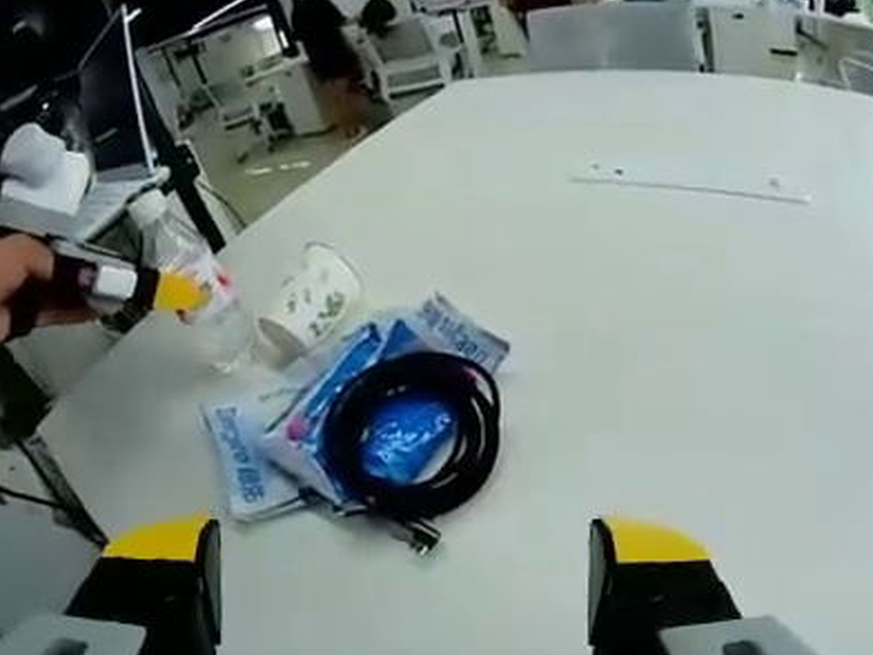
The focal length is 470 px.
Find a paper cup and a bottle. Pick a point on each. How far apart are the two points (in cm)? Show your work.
Paper cup: pixel (312, 304), depth ≈ 37.7 cm
Bottle: pixel (174, 248), depth ≈ 34.7 cm
Difference across the image ≈ 11.9 cm
Depth difference = 37.7 - 34.7 = 3.0 cm
Straight-line distance = √(difference across the image² + depth difference²) = √(11.9² + 3.0²) = 12.3 cm
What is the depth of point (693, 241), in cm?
36.3
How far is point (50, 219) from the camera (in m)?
0.255
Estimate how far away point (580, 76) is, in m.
0.894
